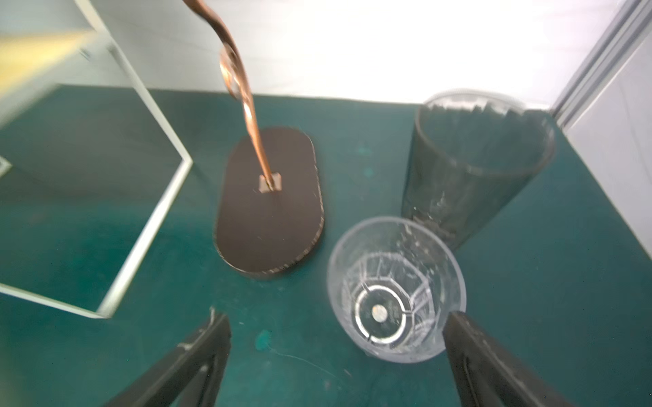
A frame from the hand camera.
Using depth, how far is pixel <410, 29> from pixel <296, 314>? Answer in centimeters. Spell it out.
Forty centimetres
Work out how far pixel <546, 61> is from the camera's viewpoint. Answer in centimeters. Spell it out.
Thirty-five centimetres
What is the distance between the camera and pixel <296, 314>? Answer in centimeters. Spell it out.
Twenty-two centimetres
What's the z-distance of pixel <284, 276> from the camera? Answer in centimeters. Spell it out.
Twenty-four centimetres
